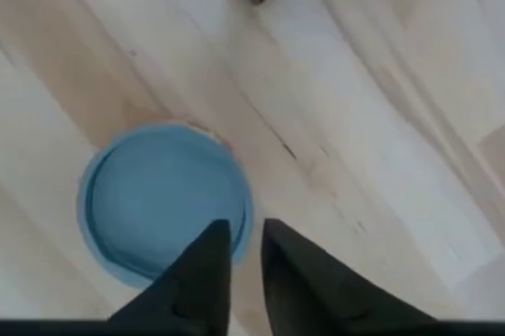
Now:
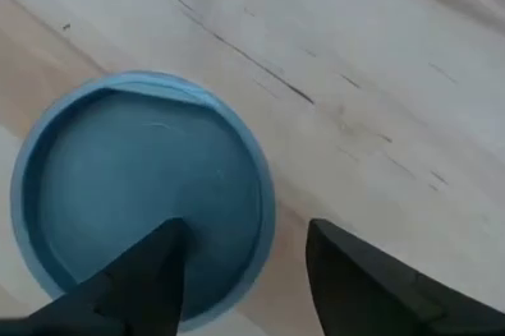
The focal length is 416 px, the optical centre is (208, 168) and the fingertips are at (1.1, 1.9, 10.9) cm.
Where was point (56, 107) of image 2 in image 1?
[126, 133]
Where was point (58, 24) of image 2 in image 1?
[127, 49]
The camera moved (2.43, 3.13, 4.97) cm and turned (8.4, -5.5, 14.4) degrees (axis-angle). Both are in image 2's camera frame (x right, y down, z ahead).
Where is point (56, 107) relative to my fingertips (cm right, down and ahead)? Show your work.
In image 1: (126, 133)
Lens distortion: small
Without the rotation = (126, 133) rotated by (-8.4, 5.5, -14.4) degrees = (168, 210)
Disparity in x = 168 − 56 = 112 px
Pixels from centre = 168 − 208 = -40 px
Depth = (focal length × move right − pixels from centre × move ahead) / disparity = (416 × 2.43 − (-40) × 4.97) / 112 = (1010.88 − (-198.8)) / 112 = 1209.68 / 112 = 10.8 cm
Right of the camera = (x − centre x) × depth / focal length = (56 − 208) × 10.8 / 416 = -3.9 cm
Down from the camera = (y − centre y) × depth / focal length = (107 − 168) × 10.8 / 416 = -1.6 cm
Offset = (right, down, depth) − fingertips = (-3.9, -1.6, 10.8) − (1.1, 1.9, 10.9) = (-5.0, -3.5, -0.1) cm
Would closing now pinch that exact spot? no
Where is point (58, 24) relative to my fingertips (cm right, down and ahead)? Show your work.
In image 1: (127, 49)
Lens distortion: small
Without the rotation = (127, 49) rotated by (-8.4, 5.5, -14.4) degrees = (151, 131)
Disparity in y = 131 − 24 = 107 px
Pixels from centre = 131 − 168 = -37 px
Depth = (focal length × move down − pixels from centre × move ahead) / disparity = (416 × 3.13 − (-37) × 4.97) / 107 = (1302.08 − (-183.89)) / 107 = 1485.97 / 107 = 13.9 cm
Right of the camera = (x − centre x) × depth / focal length = (58 − 208) × 13.9 / 416 = -5.0 cm
Down from the camera = (y − centre y) × depth / focal length = (24 − 168) × 13.9 / 416 = -4.8 cm
Offset = (right, down, depth) − fingertips = (-5.0, -4.8, 13.9) − (1.1, 1.9, 10.9) = (-6.1, -6.7, 3.0) cm
Would closing now pinch that exact spot? no
